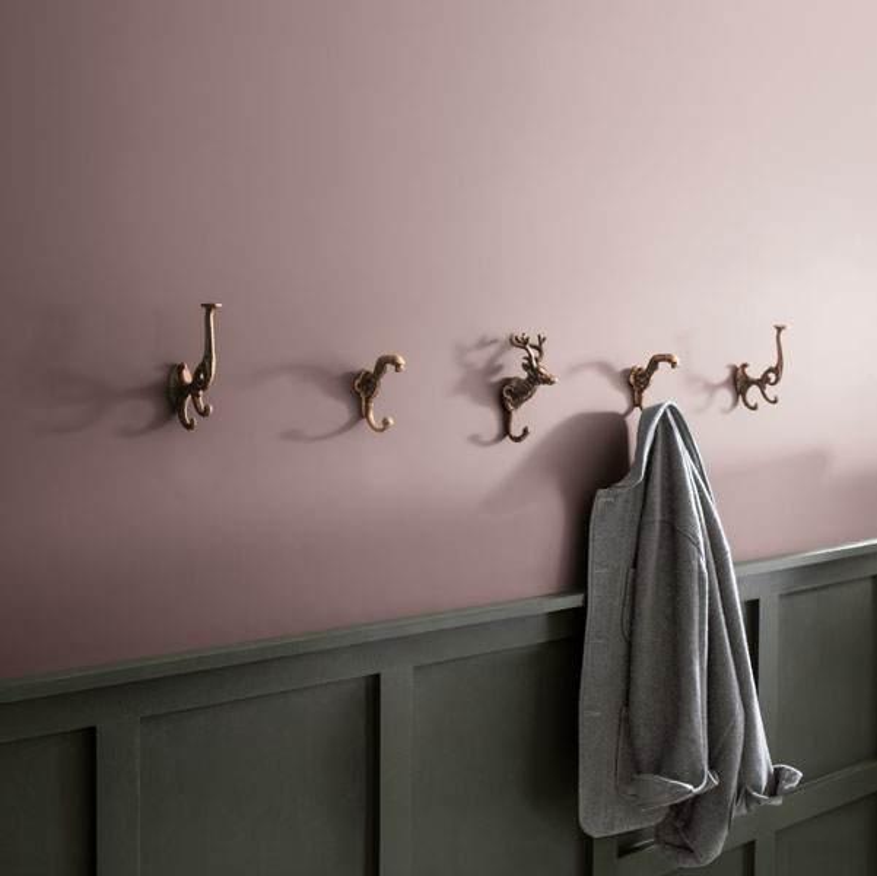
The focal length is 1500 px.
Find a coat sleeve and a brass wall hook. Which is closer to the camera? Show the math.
Coat sleeve: at (667, 670), depth ~ 252.1 cm
Brass wall hook: at (199, 380), depth ~ 210.1 cm
Compare the depths: 210.1 < 252.1
Closer: brass wall hook
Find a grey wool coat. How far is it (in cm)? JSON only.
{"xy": [667, 662], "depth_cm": 252.2}
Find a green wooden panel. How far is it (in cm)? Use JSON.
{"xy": [828, 678], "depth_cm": 295.8}
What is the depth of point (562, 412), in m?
2.527
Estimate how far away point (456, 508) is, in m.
2.410
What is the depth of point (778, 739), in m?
2.860
